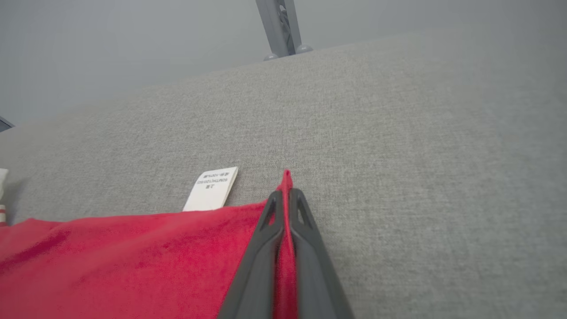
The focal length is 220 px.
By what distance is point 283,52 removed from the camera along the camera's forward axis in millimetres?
491

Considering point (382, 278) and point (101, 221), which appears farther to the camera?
point (101, 221)

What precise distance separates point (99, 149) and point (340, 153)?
20.9 cm

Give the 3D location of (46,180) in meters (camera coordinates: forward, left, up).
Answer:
(0.187, 0.212, -0.002)

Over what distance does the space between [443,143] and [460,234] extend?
50mm

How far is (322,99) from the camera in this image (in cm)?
15.7

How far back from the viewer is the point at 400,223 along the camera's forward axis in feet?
0.311

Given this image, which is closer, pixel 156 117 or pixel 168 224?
pixel 168 224

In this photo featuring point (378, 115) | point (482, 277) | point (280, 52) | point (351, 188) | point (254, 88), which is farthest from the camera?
point (280, 52)

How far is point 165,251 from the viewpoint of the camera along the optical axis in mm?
105

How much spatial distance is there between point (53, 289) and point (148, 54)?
1.846 feet

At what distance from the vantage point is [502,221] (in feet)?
0.280

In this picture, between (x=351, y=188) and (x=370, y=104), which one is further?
(x=370, y=104)

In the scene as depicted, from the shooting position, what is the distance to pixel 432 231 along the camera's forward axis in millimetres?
90

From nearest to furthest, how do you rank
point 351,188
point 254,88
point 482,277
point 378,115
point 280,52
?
point 482,277 → point 351,188 → point 378,115 → point 254,88 → point 280,52

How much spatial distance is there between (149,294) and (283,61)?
0.211 m

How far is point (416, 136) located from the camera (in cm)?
11.9

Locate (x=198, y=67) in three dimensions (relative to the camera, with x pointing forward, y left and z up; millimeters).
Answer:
(521, 203, 265)

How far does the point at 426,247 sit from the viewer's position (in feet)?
0.286

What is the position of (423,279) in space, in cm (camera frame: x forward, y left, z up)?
(8.1, -5.3, -3.9)

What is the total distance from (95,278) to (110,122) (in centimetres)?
18.2

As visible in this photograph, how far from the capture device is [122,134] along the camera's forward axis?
199 mm

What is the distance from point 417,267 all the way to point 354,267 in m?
0.024
